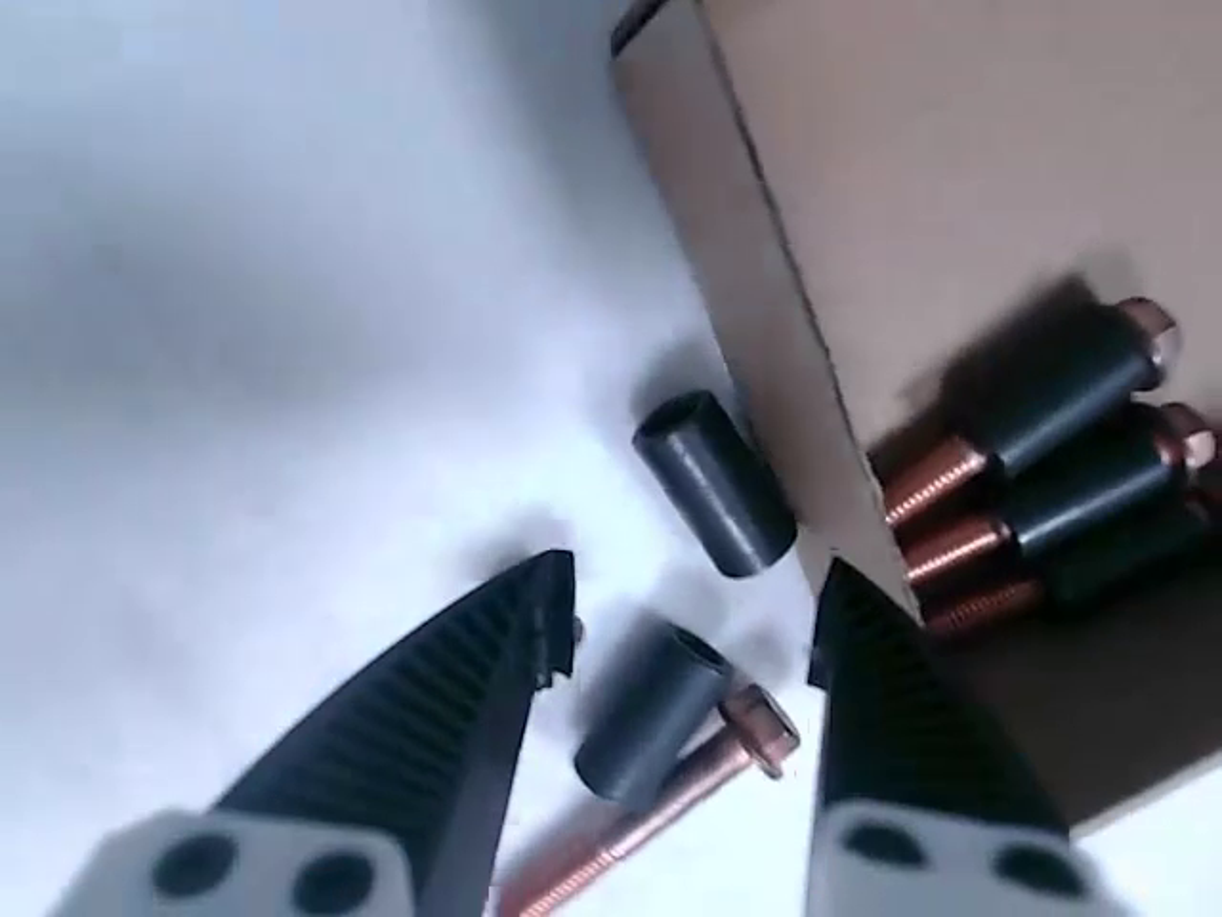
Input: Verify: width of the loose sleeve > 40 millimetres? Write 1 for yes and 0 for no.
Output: 0
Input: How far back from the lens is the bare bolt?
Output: 177 millimetres from the camera.
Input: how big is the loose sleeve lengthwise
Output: That's around 37 millimetres.
